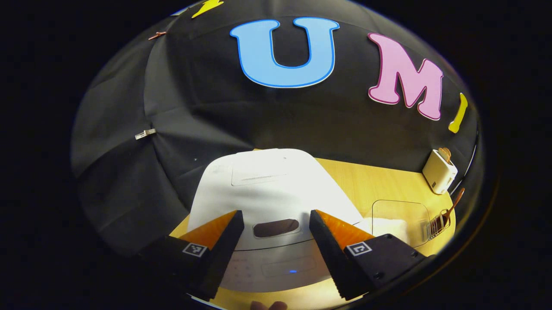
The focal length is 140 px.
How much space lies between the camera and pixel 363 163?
51.4cm

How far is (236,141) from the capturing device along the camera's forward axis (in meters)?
0.626

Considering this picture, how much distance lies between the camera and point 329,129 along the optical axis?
45.0 centimetres

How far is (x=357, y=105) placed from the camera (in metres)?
0.344

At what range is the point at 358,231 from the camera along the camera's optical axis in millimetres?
89

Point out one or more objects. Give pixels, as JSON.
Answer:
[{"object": "dark oval lid button", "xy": [276, 228]}]

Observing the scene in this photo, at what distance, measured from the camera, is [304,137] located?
0.511 meters

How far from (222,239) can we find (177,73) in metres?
0.686

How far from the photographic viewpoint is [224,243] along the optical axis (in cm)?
8.8

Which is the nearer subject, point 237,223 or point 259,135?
point 237,223

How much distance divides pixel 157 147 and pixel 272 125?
1.838 ft

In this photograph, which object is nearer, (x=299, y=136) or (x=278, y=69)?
(x=278, y=69)

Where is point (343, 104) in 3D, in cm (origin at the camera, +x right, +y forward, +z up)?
(21.1, 35.8, 19.0)

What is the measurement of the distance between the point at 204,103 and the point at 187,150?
0.290 metres

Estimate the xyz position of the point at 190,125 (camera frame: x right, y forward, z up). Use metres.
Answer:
(-0.404, 0.553, 0.177)

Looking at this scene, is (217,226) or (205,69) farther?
(205,69)

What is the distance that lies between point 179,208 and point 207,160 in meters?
0.371

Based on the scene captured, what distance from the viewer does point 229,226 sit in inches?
4.38
